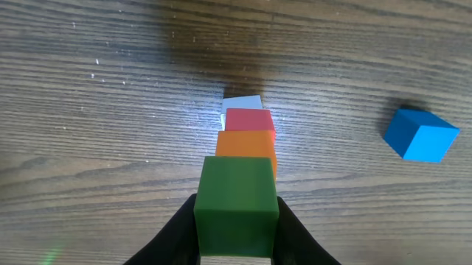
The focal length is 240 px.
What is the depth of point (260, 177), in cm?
8.7
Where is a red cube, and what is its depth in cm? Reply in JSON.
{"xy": [248, 118], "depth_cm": 13.0}
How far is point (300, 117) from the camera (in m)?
0.17
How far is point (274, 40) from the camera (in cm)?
15.0
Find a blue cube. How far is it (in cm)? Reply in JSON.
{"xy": [420, 134], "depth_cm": 15.1}
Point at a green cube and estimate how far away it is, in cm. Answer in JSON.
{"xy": [236, 199], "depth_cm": 8.0}
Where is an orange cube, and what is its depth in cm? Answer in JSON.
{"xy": [247, 143], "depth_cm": 11.3}
